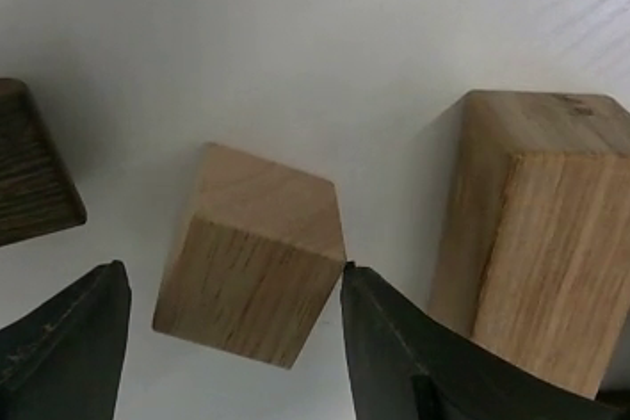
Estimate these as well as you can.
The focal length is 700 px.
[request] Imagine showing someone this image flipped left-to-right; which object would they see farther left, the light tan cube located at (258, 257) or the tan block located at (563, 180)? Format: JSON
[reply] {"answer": "the tan block"}
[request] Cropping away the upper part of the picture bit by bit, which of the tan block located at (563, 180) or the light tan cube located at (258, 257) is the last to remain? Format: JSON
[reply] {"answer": "the light tan cube"}
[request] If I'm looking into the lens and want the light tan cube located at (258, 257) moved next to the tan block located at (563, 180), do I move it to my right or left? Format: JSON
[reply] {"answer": "left"}
